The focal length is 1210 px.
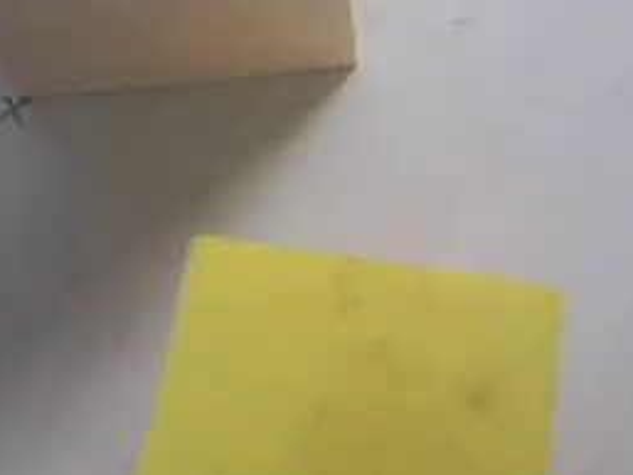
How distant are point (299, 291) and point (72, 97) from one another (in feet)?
0.381

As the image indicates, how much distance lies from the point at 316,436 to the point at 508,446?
0.088ft

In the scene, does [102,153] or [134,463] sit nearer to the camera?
[134,463]

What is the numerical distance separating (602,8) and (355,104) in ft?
0.198

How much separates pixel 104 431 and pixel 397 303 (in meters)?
0.091

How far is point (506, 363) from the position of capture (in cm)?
17.6

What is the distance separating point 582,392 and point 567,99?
65mm

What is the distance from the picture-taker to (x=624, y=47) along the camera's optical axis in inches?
10.59

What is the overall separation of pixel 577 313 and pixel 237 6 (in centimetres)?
9.3

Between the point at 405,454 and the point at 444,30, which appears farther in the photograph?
the point at 444,30

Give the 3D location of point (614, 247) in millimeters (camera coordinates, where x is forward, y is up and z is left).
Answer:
(252, -2, -61)

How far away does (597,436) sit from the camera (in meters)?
0.238

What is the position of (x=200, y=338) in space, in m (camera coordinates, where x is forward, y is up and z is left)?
(0.181, -0.015, 0.017)

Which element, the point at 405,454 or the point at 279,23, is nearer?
the point at 405,454

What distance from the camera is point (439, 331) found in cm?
17.8

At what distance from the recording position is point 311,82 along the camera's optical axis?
0.895ft

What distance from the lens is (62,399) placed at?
250mm

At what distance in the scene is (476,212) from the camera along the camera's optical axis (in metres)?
0.257

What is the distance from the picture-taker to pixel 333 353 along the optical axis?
17.9cm

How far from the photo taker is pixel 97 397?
9.83 inches

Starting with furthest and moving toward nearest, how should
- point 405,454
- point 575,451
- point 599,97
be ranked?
point 599,97 → point 575,451 → point 405,454

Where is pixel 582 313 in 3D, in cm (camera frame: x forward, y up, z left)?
(24.7, -1.5, -5.4)

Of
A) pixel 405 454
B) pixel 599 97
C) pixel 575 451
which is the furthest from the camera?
pixel 599 97
